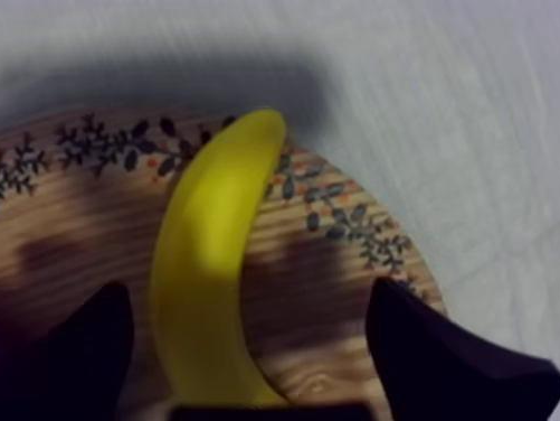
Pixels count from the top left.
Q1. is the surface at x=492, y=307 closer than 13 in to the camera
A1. yep

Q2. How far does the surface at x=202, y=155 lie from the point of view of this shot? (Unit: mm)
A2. Close to 156 mm.

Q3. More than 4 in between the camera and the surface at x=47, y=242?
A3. yep

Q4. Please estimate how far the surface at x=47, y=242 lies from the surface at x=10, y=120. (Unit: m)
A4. They're about 0.064 m apart.

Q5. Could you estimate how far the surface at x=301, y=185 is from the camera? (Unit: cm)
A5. Approximately 17.5 cm.

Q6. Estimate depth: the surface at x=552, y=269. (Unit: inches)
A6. 8.8 in from the camera.

